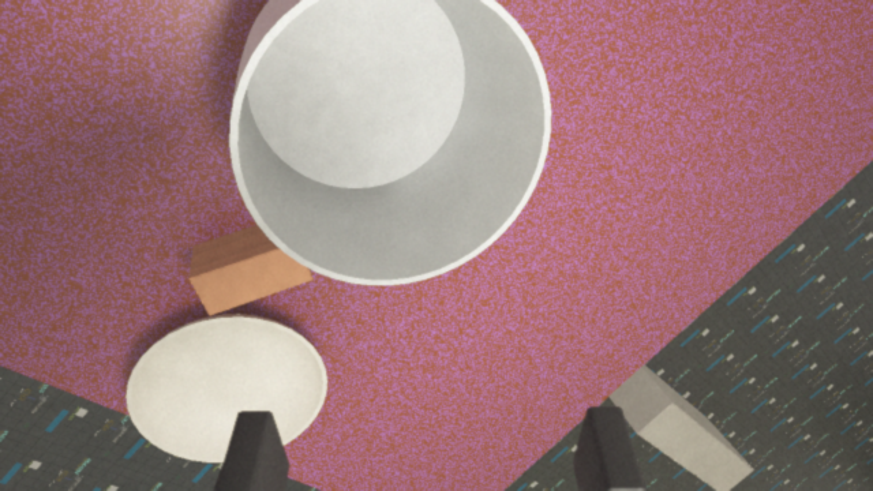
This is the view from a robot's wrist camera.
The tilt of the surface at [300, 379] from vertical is 50 degrees.
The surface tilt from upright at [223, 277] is 89 degrees.
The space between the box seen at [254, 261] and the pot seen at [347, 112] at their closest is 2 centimetres.
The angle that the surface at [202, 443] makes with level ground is 57 degrees.
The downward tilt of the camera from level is 56 degrees.
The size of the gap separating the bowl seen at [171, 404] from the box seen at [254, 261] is 1 centimetre.
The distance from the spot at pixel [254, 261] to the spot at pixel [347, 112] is 11 centimetres.
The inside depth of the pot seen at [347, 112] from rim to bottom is 11 centimetres.
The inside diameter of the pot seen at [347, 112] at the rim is 15 centimetres.
